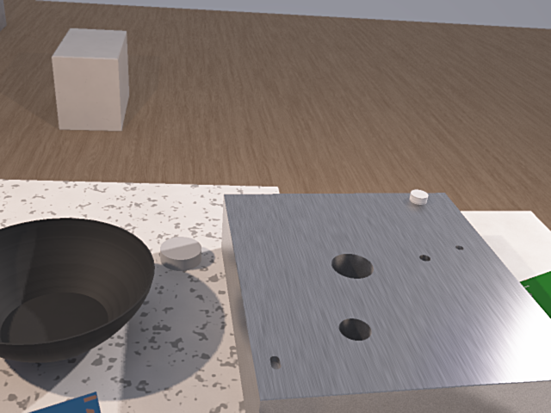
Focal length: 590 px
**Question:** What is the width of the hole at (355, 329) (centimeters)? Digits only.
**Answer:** 2.0

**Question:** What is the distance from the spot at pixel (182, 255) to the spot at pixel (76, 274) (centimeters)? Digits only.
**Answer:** 8.3

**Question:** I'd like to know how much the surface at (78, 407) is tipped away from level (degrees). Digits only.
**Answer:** 48

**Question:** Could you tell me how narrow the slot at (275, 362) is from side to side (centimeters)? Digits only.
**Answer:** 0.5

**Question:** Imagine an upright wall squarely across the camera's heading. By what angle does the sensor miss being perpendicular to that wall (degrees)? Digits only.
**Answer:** 60

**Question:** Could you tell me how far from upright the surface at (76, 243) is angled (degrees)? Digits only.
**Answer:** 32

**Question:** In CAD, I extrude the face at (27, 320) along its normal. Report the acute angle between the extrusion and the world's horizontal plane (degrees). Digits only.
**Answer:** 90

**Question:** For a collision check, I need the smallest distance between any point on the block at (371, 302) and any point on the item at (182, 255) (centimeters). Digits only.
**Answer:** 1.8

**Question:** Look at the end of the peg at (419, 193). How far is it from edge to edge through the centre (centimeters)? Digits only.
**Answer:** 1.5

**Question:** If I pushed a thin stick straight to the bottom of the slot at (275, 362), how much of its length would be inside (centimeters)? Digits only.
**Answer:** 0.4

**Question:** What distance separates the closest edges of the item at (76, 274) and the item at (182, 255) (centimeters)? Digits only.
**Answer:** 4.4

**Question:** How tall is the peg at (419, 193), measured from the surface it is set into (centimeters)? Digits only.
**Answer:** 0.6

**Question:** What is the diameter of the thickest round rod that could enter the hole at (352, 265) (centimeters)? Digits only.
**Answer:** 3.0

